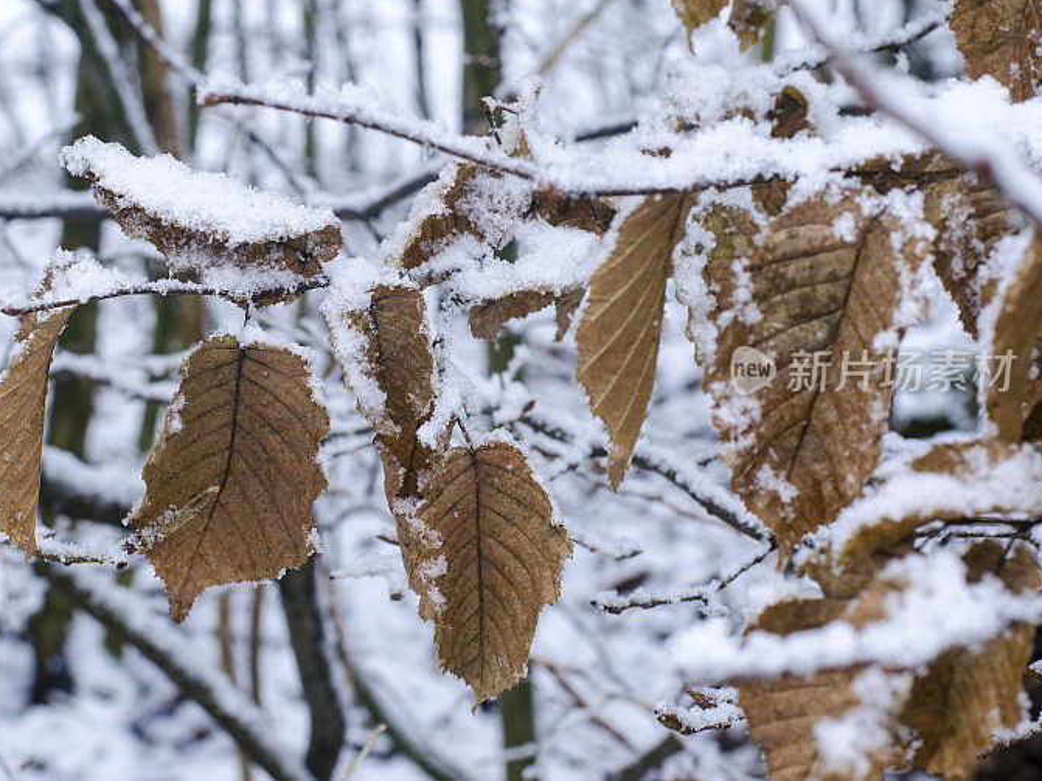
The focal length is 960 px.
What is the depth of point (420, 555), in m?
0.249
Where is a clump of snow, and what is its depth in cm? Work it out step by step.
Position in the image: (191, 194)
Edges: (61, 154), (337, 222)
Size in the image = √((337 − 61)² + (222 − 154)²) = 284 px
True size ≈ 7.1 cm
Distance = focal length × true size ÷ size in the image = 960 × 7.1 ÷ 284 = 24.0 cm
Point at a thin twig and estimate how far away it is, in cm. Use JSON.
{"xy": [148, 291], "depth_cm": 24.0}
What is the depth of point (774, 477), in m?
0.217
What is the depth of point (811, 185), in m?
0.218
